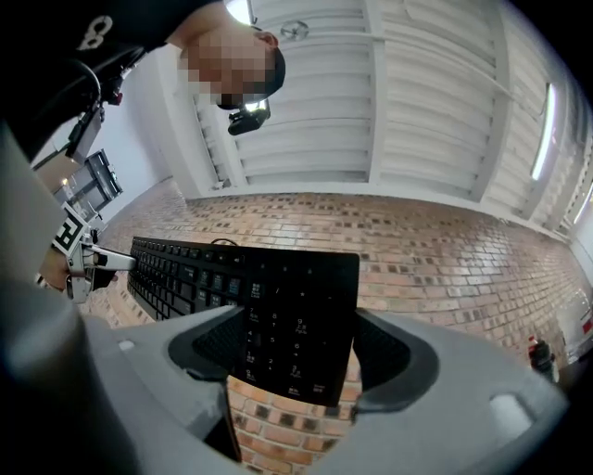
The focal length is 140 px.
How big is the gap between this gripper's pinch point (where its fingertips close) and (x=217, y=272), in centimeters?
6.9

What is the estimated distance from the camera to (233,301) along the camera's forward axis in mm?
104

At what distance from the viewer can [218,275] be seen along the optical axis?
0.372 feet

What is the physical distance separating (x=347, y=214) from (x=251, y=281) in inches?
35.02

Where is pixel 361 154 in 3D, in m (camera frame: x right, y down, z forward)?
(0.661, -0.874, 1.226)

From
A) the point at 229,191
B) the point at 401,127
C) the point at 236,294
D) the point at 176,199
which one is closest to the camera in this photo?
the point at 236,294

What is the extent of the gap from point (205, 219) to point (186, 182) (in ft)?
2.835

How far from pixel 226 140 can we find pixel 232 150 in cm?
13.5

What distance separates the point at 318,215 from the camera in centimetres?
91.3

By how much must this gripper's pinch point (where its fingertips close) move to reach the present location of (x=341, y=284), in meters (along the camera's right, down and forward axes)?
(0.038, -0.022, -0.014)

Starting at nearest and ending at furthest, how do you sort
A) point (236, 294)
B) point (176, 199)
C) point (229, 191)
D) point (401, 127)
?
point (236, 294)
point (401, 127)
point (229, 191)
point (176, 199)

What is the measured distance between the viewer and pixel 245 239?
2.687 ft

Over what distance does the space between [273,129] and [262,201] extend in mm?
829

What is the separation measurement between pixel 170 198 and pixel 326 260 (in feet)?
9.305

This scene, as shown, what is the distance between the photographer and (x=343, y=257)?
3.82 inches

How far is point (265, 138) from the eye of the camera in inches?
51.58

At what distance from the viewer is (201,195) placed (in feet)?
4.960

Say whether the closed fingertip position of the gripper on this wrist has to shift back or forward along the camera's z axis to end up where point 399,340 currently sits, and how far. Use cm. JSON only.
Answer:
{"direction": "back", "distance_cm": 5.7}

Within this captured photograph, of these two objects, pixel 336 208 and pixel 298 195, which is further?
pixel 298 195

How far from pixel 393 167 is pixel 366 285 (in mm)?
1381

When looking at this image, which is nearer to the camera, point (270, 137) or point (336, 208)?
point (336, 208)

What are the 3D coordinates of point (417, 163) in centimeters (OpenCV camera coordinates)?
(127.0, -80.5, 109.8)

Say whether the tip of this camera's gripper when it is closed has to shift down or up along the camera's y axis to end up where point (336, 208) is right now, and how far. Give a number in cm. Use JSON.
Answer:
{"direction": "up", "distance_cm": 27.8}

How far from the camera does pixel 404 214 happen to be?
82.6 centimetres

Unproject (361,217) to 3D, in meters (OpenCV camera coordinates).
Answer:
(0.419, -0.145, 0.852)

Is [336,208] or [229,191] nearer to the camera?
[336,208]

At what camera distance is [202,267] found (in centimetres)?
11.9
